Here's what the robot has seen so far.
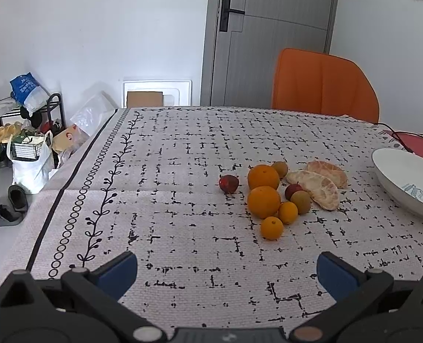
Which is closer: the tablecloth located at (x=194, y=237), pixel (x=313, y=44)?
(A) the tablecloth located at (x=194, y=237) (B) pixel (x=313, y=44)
(A) the tablecloth located at (x=194, y=237)
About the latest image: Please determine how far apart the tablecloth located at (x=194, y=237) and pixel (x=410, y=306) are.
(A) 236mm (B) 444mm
(A) 236mm
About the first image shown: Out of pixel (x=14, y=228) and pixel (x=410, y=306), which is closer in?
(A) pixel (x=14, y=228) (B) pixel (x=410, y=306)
(B) pixel (x=410, y=306)
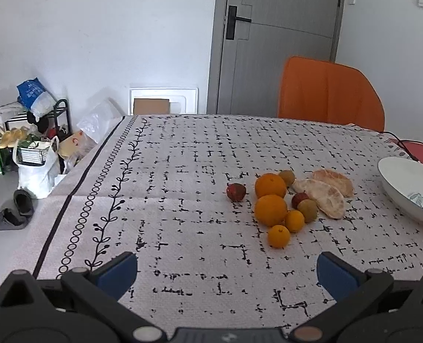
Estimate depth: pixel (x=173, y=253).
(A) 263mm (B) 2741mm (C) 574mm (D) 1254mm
(A) 263mm
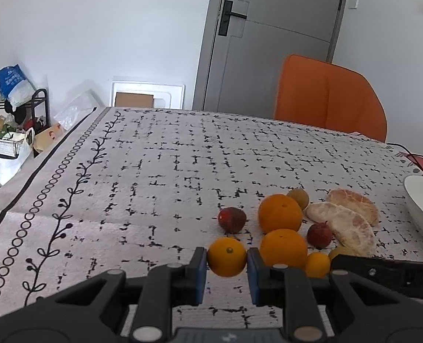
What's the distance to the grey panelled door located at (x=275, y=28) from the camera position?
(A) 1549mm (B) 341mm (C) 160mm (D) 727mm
(A) 1549mm
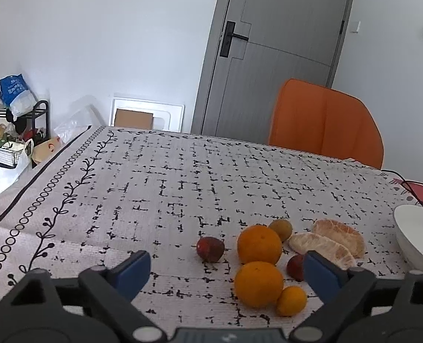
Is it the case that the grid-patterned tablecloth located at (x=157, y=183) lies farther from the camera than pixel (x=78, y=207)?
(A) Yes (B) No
(A) Yes
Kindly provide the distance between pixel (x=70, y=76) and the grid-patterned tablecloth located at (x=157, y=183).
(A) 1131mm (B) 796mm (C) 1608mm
(C) 1608mm
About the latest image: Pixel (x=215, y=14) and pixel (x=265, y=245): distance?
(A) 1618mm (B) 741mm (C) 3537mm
(A) 1618mm
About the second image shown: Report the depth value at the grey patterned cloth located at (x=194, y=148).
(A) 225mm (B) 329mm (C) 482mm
(C) 482mm
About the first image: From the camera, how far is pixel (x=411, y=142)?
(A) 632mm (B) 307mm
(A) 632mm
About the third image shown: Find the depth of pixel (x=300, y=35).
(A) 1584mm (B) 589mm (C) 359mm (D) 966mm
(A) 1584mm
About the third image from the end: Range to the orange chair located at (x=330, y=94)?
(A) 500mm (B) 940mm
(B) 940mm
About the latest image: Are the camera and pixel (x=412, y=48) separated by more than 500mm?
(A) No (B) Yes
(B) Yes
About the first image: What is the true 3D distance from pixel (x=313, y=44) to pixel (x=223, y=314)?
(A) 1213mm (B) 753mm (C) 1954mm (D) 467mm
(C) 1954mm
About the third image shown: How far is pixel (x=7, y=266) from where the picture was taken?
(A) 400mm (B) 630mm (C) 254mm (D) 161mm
(D) 161mm
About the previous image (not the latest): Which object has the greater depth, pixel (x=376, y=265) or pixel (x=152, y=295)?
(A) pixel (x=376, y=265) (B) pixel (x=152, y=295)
(A) pixel (x=376, y=265)
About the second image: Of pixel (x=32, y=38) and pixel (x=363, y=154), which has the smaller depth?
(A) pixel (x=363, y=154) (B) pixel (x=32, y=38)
(A) pixel (x=363, y=154)
